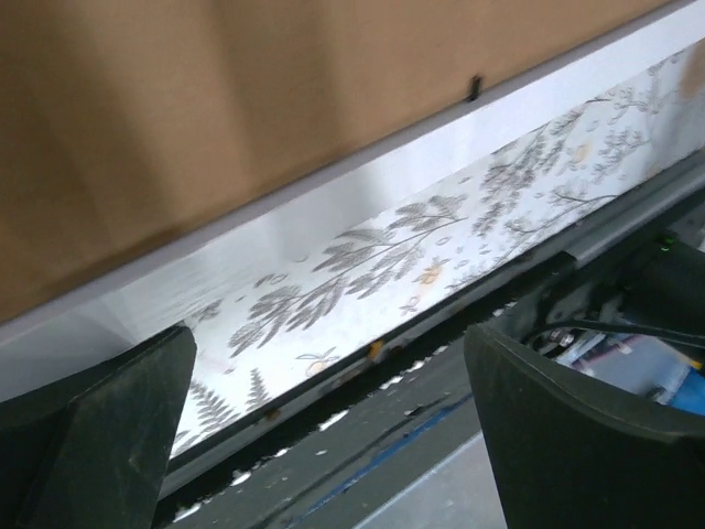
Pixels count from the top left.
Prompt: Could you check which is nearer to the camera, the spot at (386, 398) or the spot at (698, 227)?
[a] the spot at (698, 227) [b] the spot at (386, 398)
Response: b

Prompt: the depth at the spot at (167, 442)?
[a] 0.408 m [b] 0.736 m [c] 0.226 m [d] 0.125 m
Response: d

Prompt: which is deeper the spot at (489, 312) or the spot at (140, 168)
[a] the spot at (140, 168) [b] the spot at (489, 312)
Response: b

